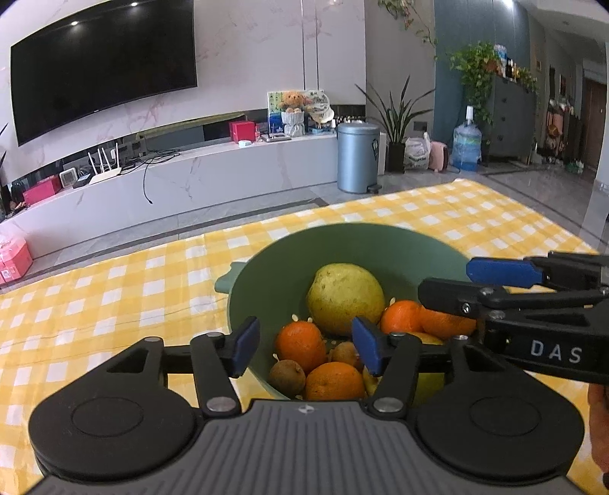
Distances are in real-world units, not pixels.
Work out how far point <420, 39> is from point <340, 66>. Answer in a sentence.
A straight line from point <420, 39> to point <340, 66> would be 0.88 meters long.

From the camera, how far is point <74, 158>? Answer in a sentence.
Point <74, 158> lies at roughly 1.24 meters from the camera.

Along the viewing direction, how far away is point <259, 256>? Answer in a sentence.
Point <259, 256> sits 0.23 meters from the camera.

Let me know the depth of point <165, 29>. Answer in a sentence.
Point <165, 29> sits 1.04 meters from the camera.

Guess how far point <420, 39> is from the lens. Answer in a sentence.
From the viewpoint of this photo, point <420, 39> is 1.73 meters away.

